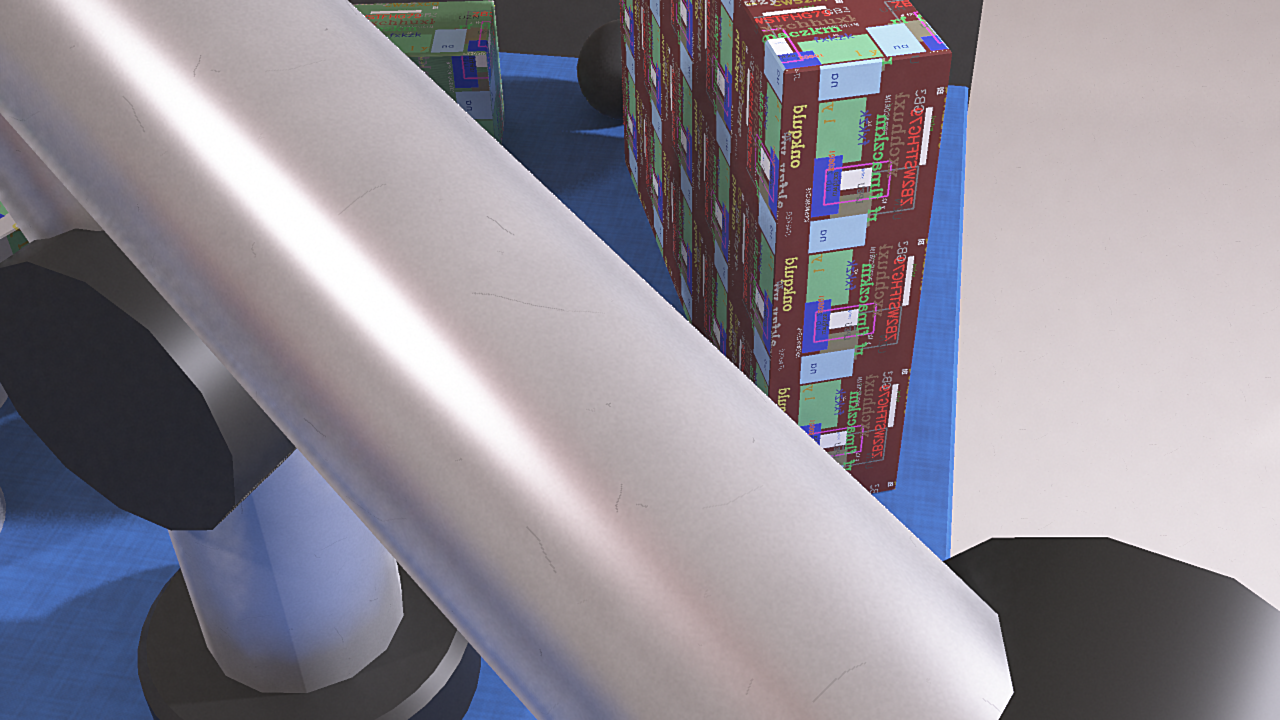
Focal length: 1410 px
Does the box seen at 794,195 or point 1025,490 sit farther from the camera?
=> Point 1025,490 is the more distant one.
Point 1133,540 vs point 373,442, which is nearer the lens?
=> I'd say point 373,442.
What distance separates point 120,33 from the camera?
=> Its depth is about 0.258 meters.
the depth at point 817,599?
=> I'd estimate 0.210 meters.
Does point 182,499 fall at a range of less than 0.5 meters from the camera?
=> Yep
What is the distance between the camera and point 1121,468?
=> Maybe 1.751 meters.
